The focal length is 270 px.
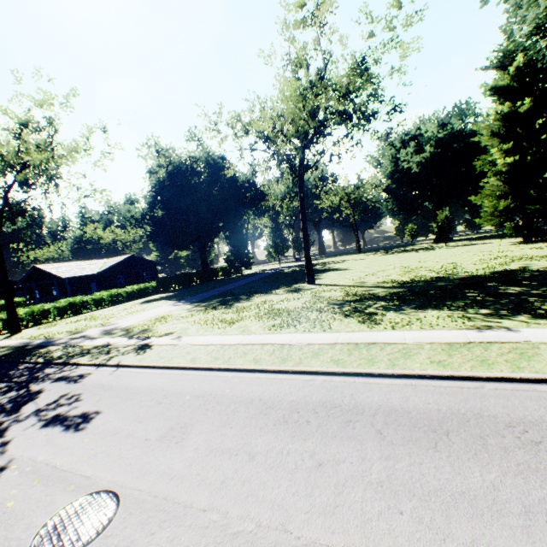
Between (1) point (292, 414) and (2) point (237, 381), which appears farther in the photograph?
(2) point (237, 381)

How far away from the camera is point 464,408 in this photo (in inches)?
213

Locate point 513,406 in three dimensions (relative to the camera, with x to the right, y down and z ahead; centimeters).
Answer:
(462, 256, 527)

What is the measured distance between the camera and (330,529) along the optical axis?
138 inches

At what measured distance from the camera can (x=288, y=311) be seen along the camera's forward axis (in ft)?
52.6

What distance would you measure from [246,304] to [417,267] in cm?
1698

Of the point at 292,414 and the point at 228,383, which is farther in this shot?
the point at 228,383

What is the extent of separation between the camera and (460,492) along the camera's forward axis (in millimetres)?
3727

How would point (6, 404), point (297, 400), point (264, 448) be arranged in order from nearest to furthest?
point (264, 448), point (297, 400), point (6, 404)

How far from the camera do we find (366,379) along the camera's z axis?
7102 mm

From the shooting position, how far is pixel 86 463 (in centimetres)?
550

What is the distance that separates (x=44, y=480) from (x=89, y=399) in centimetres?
351

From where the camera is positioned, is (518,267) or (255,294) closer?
(518,267)

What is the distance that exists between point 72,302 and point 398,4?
39.8m

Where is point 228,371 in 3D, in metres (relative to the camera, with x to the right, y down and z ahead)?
(-1.47, 3.21, 8.98)

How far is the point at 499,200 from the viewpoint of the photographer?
1352 inches

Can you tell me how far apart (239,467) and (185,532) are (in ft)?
3.94

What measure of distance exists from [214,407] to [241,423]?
116cm

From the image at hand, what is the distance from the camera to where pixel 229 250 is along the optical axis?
54.7 meters

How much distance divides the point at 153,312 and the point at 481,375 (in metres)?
23.4

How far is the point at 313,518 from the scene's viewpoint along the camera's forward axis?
12.1 ft

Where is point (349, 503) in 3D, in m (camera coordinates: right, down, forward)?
(1.05, 3.21, 3.81)

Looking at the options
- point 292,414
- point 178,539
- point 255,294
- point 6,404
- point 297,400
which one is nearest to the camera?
point 178,539
